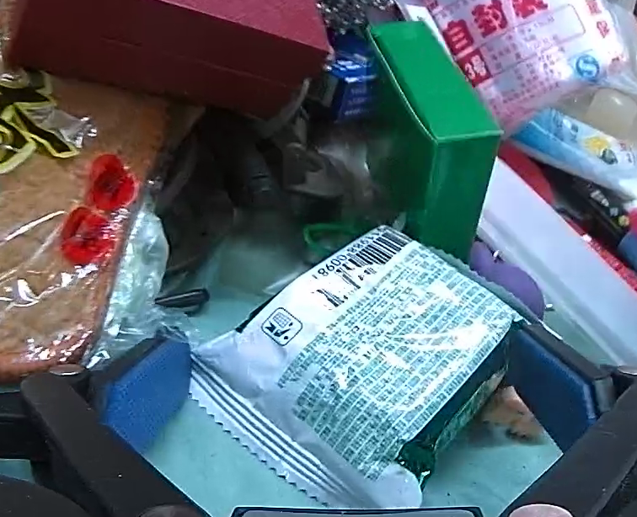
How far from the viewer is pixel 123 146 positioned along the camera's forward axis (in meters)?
0.152

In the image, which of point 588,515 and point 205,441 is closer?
point 588,515

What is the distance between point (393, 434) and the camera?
0.139 m

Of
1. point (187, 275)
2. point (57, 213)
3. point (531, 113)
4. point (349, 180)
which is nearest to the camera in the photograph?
point (57, 213)

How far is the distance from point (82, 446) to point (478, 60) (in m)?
0.227

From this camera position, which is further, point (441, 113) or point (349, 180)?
point (349, 180)

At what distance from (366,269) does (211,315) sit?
4.8cm

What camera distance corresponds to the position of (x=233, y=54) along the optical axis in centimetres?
15.6

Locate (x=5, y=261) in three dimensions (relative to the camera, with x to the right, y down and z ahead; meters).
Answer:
(-0.063, 0.002, 0.117)

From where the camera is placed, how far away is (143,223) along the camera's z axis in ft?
0.504

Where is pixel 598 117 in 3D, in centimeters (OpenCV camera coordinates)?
(12.1, -5.9, 25.0)

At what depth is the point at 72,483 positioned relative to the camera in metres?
0.077

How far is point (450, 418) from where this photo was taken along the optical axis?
0.147 meters

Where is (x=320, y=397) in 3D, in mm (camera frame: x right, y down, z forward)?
(0, 33, 147)

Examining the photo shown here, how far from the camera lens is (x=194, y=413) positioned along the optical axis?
155 mm

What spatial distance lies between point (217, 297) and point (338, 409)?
0.058 metres

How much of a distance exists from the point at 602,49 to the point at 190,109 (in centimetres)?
16.8

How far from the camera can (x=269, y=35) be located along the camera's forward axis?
15.4cm

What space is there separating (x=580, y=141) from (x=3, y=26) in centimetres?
26.1

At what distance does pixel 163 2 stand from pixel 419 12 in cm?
15.1

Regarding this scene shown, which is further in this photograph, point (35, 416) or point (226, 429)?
point (226, 429)

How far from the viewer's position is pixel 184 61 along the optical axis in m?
0.153

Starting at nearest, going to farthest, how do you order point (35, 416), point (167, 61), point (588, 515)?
point (588, 515), point (35, 416), point (167, 61)
